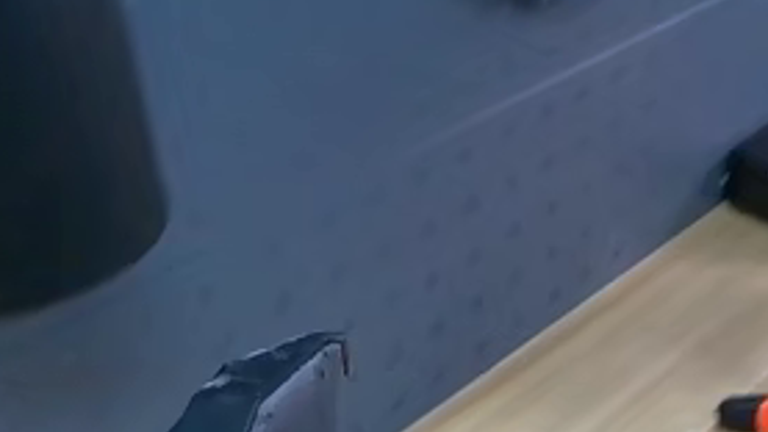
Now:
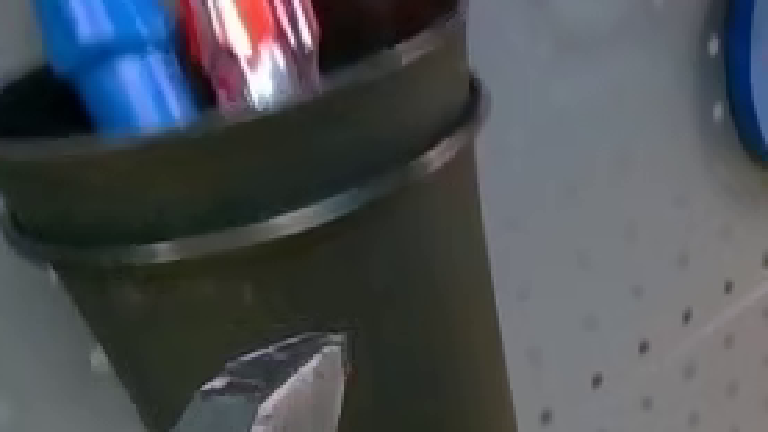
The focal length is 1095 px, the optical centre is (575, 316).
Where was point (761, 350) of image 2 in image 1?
[503, 170]
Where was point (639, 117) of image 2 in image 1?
out of view
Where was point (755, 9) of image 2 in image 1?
out of view
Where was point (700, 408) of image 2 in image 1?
[436, 220]
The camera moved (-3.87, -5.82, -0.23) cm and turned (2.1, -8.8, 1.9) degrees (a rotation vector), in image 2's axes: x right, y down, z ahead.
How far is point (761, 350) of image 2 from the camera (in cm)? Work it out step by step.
In image 1: (503, 170)
Lens distortion: small
Without the rotation = (503, 170) rotated by (-2.1, 8.8, -1.9) degrees = (667, 210)
Parallax in y = 210 - 350 = -140 px
Pixels from centre = 210 - 316 = -106 px
Depth = (focal length * move down - pixels from centre * move ahead) / parallax = (1095 * (-5.82) - (-106) * (-0.23)) / (-140) = (-6372.9 - 24.38) / (-140) = -6397.28 / (-140) = 45.7 cm
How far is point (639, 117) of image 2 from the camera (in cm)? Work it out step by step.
In image 1: out of view, so can't triangulate
Estimated depth ~ 35.8 cm
